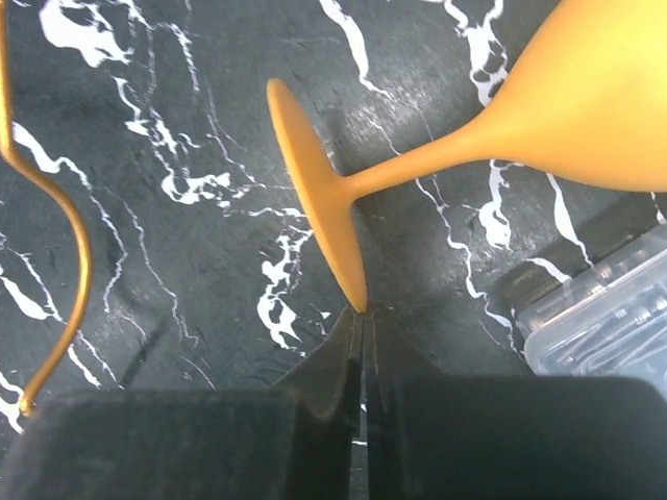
> How far is pixel (136,222) from pixel (474,182)? Answer in centimetres. Round it. Return JSON.
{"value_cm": 15}
> How far off is pixel (487,188) from whoever took this picture? Answer in centimetres. Round it. Return JSON.
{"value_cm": 19}
> Estimate depth: pixel (229,258). Answer in centimetres. Round it. Return JSON.
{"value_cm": 21}
> depth of pixel (403,230)
Answer in centimetres. Round it. Return JSON.
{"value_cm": 19}
> Would pixel (225,305) be more than 30 centimeters from the camera in this shot? Return JSON.
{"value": false}
> How far does the camera sit from pixel (136,222)? Answer in centimetres. Round it. Return JSON.
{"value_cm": 21}
> Along the viewing direction, how far away is pixel (539,285)? Answer in centimetres. Round it. Return JSON.
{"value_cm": 19}
